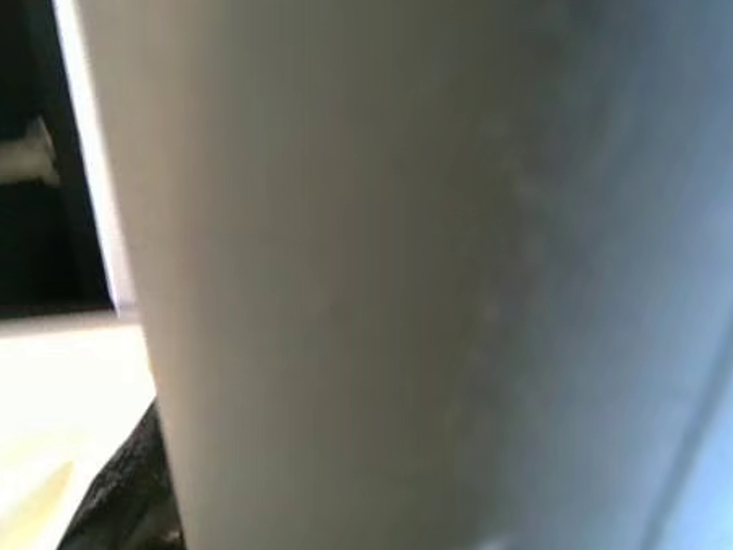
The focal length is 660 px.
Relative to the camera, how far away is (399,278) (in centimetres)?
5.1

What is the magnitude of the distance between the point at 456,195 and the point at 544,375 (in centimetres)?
1.7

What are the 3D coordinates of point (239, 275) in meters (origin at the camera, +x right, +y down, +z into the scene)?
(-0.011, 0.000, 0.054)

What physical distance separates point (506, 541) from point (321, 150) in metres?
0.040

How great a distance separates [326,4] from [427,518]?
0.045 metres

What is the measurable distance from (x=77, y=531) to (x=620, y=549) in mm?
52

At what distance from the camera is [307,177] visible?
5.0 cm

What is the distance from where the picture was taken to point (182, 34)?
48 mm

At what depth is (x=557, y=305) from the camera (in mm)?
52

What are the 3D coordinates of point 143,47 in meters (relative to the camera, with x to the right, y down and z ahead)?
(-0.017, -0.017, 0.049)

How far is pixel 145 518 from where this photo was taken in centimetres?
6.4

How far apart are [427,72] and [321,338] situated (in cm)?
2.3

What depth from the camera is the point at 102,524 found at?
0.206 feet

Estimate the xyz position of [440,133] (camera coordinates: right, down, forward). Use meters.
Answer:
(0.005, -0.010, 0.047)

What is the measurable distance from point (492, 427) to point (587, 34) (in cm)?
3.1

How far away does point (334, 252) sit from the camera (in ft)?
0.168

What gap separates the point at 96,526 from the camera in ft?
0.206

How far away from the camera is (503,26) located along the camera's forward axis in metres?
0.044
